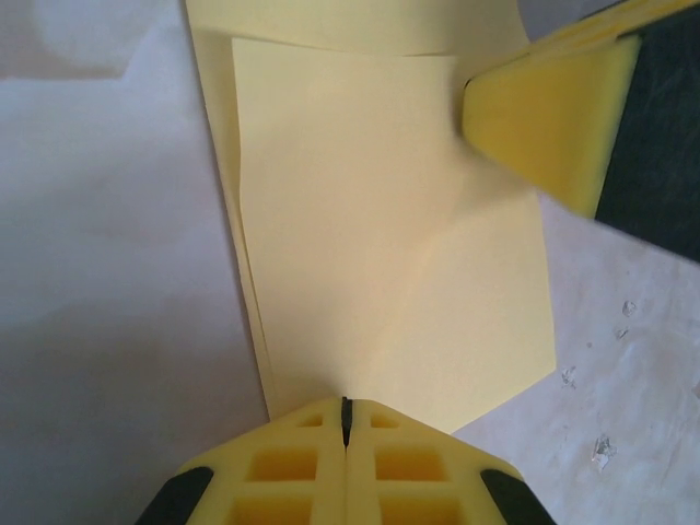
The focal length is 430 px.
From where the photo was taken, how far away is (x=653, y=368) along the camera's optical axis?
183 millimetres

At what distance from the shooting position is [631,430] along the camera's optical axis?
0.570 feet

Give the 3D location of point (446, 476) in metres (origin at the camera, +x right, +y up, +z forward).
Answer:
(0.015, -0.031, 0.063)

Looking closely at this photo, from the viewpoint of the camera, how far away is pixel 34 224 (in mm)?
65

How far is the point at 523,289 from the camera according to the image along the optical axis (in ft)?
0.432

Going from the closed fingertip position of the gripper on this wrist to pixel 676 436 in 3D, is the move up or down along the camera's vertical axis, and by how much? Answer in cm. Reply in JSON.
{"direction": "down", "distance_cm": 4.5}

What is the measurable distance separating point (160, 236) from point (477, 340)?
87 millimetres

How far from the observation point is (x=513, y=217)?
127mm

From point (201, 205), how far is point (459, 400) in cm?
8.5

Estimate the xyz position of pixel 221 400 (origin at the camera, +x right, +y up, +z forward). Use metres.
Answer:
(-0.023, -0.026, 0.082)

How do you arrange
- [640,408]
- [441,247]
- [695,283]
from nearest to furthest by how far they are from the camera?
[441,247] → [640,408] → [695,283]

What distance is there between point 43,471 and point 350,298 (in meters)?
0.062

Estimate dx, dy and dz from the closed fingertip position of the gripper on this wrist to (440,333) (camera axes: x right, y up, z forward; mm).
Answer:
(25, 17, 19)

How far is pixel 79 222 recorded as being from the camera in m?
0.068

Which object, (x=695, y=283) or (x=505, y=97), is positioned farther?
(x=695, y=283)

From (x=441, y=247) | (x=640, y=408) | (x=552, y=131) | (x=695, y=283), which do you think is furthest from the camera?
(x=695, y=283)

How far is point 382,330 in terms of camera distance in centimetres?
10.2

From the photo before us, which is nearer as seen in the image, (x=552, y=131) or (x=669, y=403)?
(x=552, y=131)

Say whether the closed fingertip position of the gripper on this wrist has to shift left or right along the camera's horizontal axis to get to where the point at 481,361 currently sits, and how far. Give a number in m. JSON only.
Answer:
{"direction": "right", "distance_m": 0.039}

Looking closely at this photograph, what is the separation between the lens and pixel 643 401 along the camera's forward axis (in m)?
0.179

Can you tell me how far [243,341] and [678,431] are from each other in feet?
0.724

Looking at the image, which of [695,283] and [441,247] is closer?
[441,247]

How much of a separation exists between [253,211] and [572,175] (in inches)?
2.58

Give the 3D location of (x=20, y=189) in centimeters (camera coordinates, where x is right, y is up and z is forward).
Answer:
(-4.9, 1.2, 6.4)

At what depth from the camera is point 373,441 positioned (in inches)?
2.83

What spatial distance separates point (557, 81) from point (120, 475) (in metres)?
0.108

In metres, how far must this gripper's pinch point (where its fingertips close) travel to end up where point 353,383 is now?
0.009
